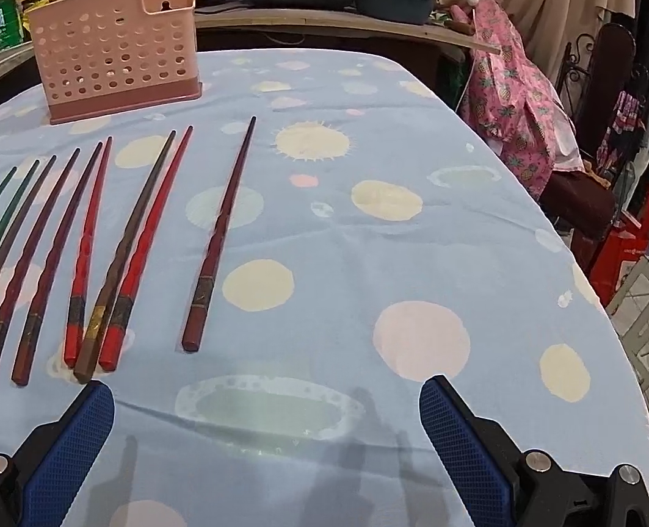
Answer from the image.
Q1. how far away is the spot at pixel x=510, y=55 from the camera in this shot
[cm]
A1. Estimated at 87.3 centimeters.

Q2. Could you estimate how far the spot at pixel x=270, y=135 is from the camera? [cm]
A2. 30.2 centimeters.

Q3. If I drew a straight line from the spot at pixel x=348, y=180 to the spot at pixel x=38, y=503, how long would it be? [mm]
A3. Around 247 millimeters.

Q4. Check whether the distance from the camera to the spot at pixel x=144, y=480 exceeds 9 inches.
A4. no

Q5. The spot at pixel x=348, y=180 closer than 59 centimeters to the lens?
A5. yes

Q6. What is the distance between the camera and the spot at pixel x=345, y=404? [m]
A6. 0.144 meters or so.

